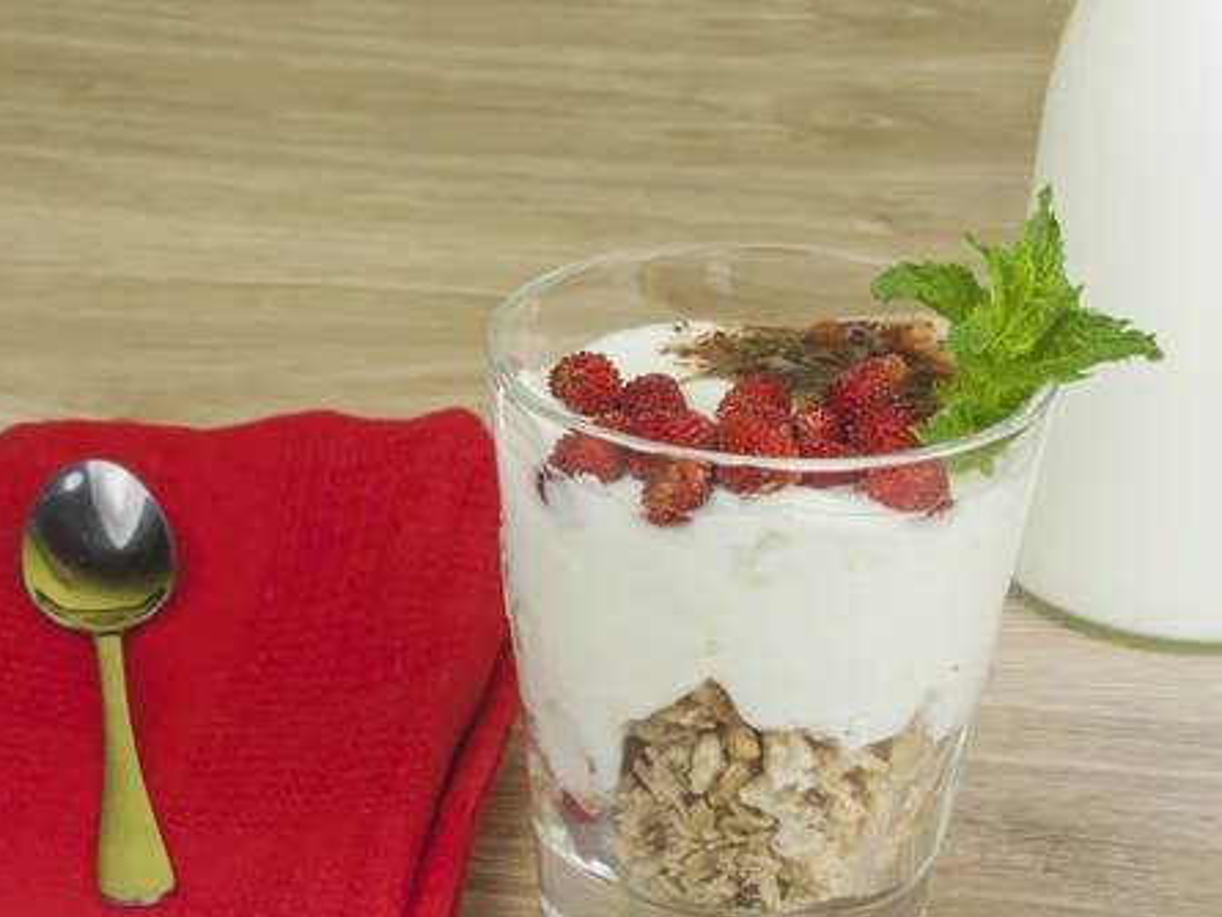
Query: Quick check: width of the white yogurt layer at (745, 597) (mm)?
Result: 73 millimetres wide.
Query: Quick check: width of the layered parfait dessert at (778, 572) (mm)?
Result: 84 millimetres wide.
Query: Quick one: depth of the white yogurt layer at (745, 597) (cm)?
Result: Around 54.9 centimetres.
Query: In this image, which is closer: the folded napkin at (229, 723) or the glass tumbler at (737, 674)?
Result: Should be the glass tumbler.
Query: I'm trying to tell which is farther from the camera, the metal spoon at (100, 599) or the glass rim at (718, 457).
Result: The metal spoon sits farther back.
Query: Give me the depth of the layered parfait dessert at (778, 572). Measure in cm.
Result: Roughly 54.7 centimetres from the viewpoint.
